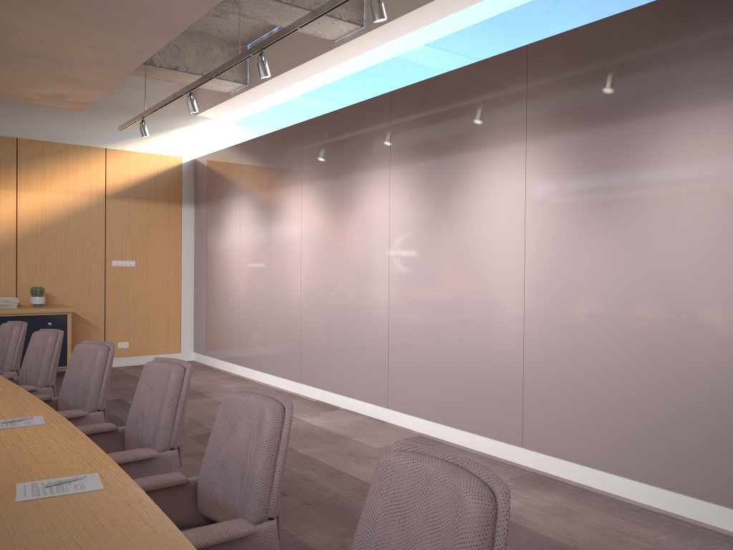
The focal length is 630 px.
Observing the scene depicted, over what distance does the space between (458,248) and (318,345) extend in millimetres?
2305

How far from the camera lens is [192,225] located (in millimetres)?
9543

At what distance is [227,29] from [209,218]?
2660 millimetres

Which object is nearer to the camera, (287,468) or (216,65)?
(287,468)

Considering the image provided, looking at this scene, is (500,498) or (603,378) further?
(603,378)

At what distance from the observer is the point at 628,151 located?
3944 mm

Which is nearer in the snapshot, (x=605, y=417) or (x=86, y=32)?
(x=605, y=417)

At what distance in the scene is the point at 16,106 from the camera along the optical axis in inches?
319

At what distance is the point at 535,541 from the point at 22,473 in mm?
2485

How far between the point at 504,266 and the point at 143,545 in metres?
3.65

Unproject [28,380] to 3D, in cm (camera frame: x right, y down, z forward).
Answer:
(-240, 75, 451)

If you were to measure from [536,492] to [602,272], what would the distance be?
147cm

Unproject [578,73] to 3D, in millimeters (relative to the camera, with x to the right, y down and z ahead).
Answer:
(1414, -1342, 4228)

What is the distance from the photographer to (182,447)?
4.98m

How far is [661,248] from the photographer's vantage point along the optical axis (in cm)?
378

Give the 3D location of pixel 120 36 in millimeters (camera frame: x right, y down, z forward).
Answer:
(-1802, -1744, 4652)

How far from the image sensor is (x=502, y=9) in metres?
5.19

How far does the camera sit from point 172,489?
2408 millimetres

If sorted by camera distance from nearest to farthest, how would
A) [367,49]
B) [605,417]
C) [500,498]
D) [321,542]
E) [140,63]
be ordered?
1. [500,498]
2. [321,542]
3. [605,417]
4. [140,63]
5. [367,49]

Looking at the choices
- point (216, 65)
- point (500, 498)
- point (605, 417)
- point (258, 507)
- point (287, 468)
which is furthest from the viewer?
point (216, 65)

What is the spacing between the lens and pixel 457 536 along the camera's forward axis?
1.37 meters

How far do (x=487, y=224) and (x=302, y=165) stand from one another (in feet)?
9.35

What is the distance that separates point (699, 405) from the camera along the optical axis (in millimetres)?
3597
